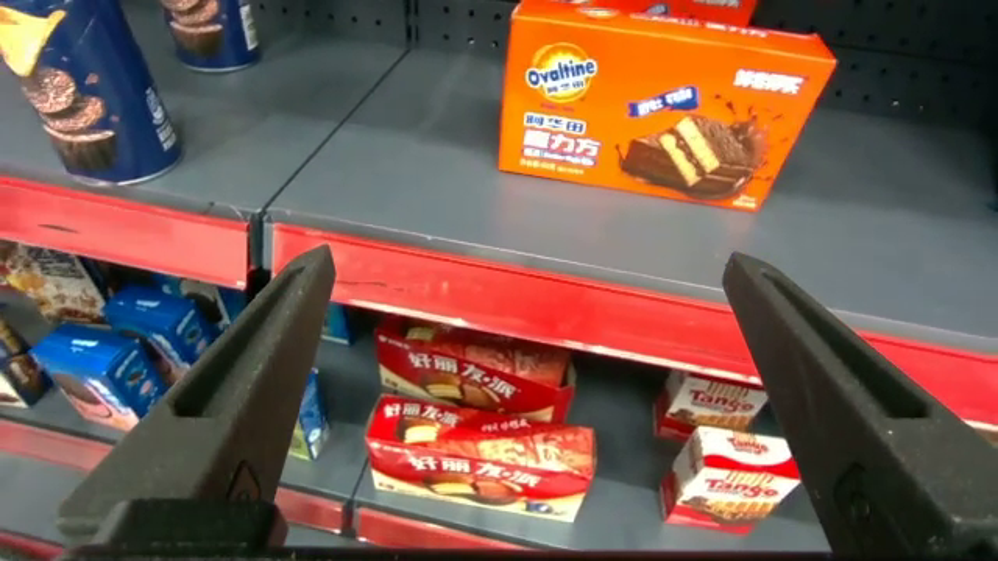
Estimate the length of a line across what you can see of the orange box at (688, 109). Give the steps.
Real size ≈ 17.6 cm
Opposite edges: (505, 84), (802, 125)
Apparent size = √((802 − 505)² + (125 − 84)²) = 300 px
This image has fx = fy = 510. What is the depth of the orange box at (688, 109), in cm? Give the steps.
Depth = focal length × real size / apparent size = 510 × 17.6 / 300 = 29.9 cm
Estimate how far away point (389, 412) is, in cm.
54.4
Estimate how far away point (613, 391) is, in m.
0.691
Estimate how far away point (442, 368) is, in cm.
61.8
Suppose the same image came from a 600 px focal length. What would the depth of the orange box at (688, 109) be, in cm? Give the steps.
Depth = focal length × real size / apparent size = 600 × 17.6 / 300 = 35.2 cm
